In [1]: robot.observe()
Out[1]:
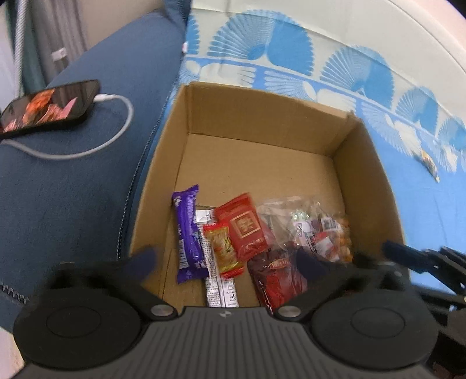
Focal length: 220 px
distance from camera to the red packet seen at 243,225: 26.7 centimetres
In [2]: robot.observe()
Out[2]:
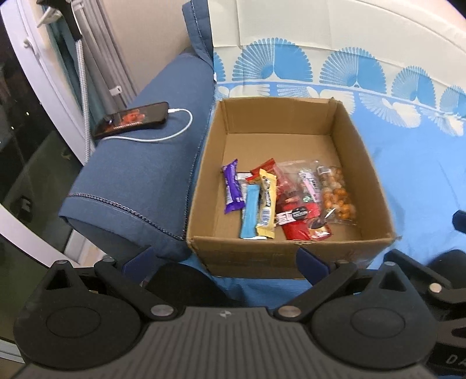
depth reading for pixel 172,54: 82.4 centimetres
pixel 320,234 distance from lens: 33.1 centimetres
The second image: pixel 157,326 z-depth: 5.1 centimetres
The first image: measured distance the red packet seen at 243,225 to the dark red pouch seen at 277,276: 7.6 centimetres
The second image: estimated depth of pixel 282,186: 39.9 centimetres
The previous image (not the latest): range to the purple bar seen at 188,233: 23.9 centimetres
